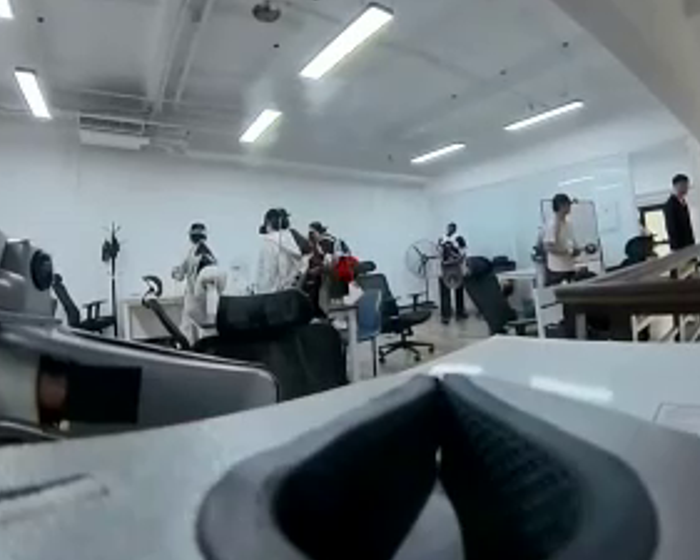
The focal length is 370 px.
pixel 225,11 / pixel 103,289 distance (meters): 3.76
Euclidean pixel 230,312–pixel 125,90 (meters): 4.58
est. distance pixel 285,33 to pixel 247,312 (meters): 3.34
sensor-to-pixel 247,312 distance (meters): 1.44
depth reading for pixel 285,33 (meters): 3.44
